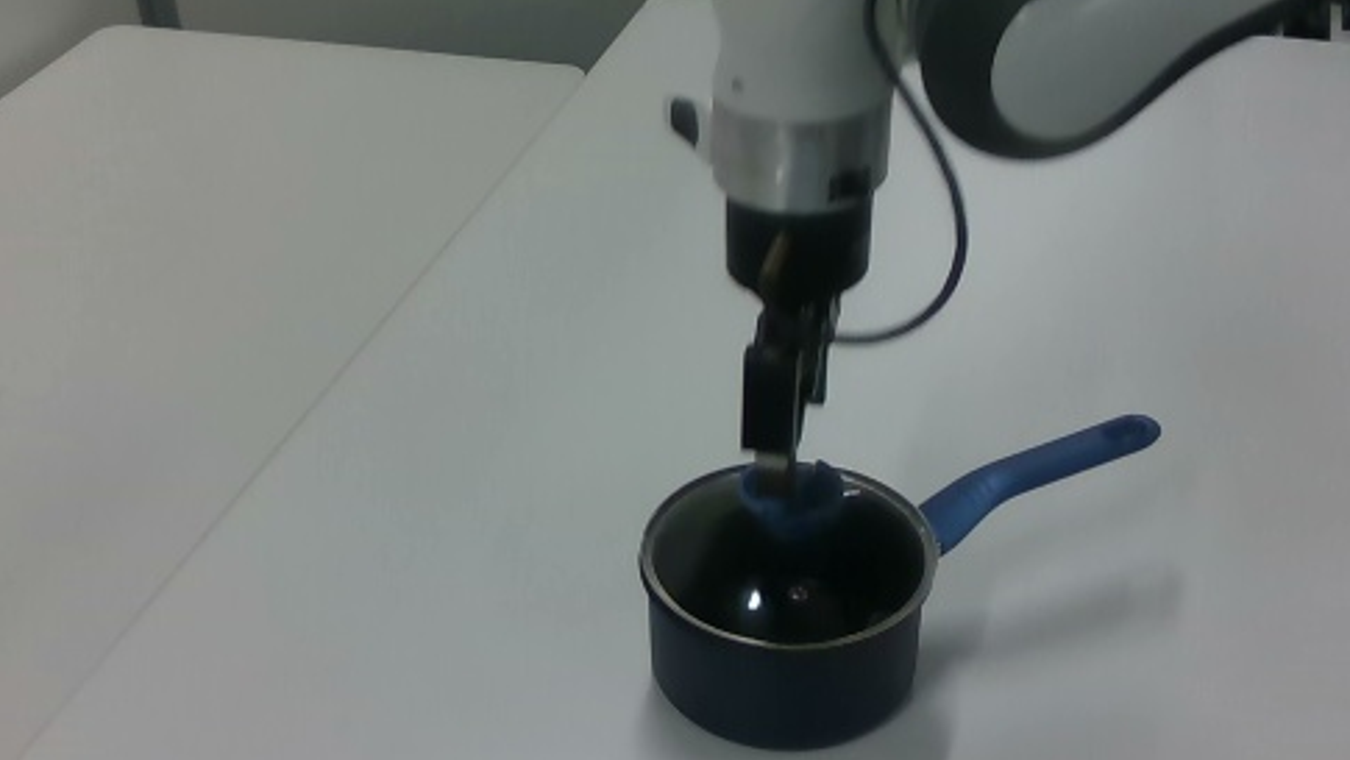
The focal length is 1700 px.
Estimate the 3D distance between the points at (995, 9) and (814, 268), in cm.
18.7
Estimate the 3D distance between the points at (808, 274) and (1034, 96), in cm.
17.5
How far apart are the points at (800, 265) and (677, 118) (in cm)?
10.7
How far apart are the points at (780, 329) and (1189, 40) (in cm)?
24.7
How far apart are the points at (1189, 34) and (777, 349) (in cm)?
24.2
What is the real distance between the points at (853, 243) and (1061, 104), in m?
0.164
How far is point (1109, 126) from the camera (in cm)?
71.4
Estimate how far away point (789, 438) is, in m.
0.858
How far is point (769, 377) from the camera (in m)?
0.844
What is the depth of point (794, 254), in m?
0.837
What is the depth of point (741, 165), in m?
0.816
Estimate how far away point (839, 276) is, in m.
0.848
